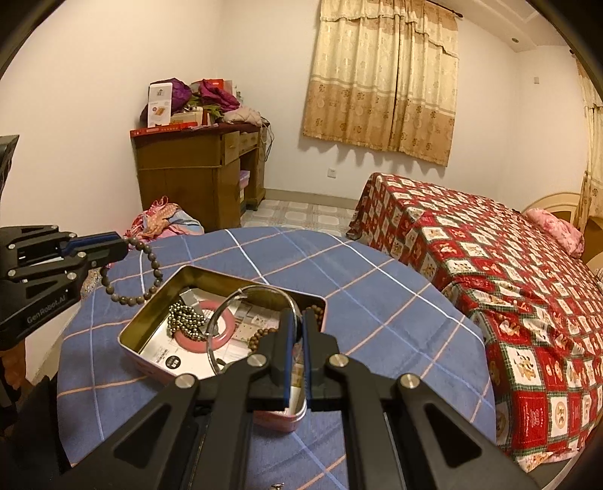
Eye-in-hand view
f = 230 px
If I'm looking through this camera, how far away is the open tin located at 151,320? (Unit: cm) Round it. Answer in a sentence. The camera is 24 cm from the open tin located at 151,320.
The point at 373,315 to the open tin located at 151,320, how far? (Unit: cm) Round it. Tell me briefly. About 30 cm apart.
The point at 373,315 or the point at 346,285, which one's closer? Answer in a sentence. I'd say the point at 373,315.
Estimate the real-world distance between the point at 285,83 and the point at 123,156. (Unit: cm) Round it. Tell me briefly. Somewhere around 157 cm.
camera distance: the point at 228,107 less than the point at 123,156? no
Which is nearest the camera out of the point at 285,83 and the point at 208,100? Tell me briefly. Should be the point at 208,100.
